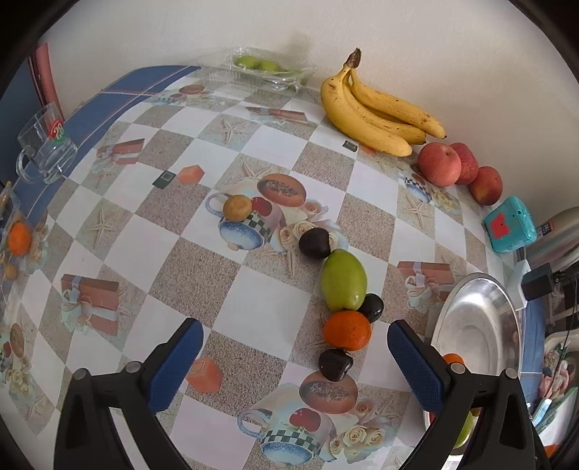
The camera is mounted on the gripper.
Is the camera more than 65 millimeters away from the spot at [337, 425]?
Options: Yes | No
Yes
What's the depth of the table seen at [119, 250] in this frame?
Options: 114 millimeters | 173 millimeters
173 millimeters
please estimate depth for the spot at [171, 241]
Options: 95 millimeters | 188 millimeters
188 millimeters
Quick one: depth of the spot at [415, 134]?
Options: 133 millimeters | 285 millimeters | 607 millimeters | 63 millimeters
285 millimeters
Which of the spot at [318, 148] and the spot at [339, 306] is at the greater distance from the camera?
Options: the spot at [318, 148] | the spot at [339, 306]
the spot at [318, 148]
